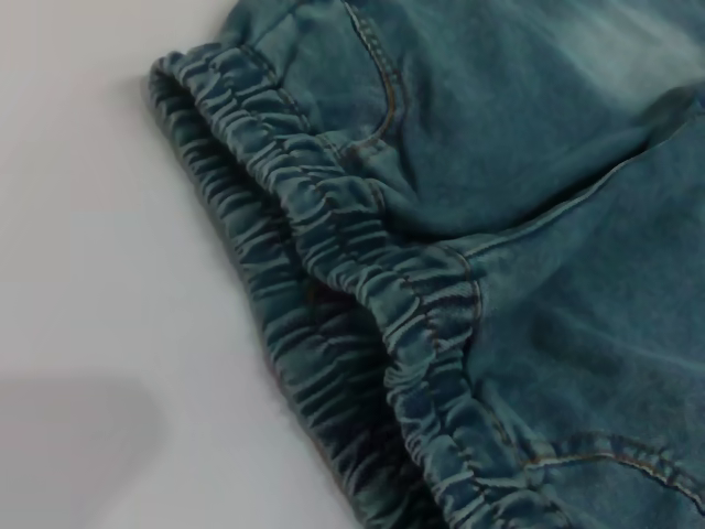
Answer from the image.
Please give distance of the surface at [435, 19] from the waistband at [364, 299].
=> 193mm
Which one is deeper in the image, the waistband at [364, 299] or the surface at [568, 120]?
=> the surface at [568, 120]
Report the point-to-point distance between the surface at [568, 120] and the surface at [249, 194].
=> 194mm
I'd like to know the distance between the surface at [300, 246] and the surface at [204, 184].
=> 42mm
